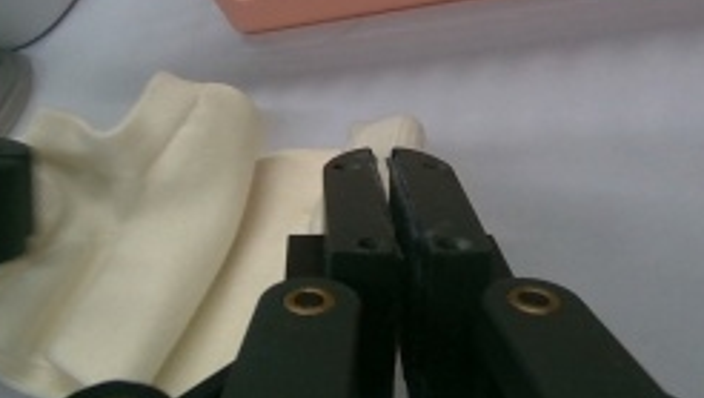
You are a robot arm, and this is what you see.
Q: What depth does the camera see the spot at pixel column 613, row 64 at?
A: About 0.169 m
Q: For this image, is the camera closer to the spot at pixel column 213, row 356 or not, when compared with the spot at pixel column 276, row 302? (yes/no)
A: No
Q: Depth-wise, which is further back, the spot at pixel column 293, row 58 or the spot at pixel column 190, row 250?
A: The spot at pixel column 293, row 58
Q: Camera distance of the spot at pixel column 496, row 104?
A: About 0.175 m
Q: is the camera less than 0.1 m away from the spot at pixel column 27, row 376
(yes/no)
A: No
